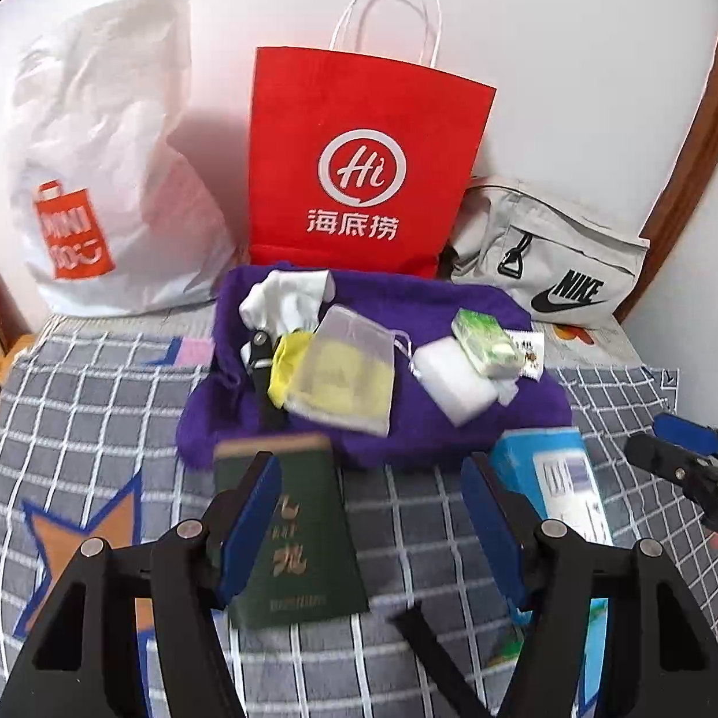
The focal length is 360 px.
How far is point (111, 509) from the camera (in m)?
0.207
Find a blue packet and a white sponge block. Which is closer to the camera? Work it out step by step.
Blue packet: at (562, 487), depth ≈ 23.9 cm
White sponge block: at (455, 380), depth ≈ 32.2 cm
Comparison: 23.9 < 32.2
Answer: blue packet
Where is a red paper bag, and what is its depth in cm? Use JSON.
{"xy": [360, 163], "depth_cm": 30.3}
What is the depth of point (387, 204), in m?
0.341
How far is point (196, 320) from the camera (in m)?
0.347
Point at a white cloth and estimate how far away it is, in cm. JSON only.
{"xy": [285, 302], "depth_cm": 32.7}
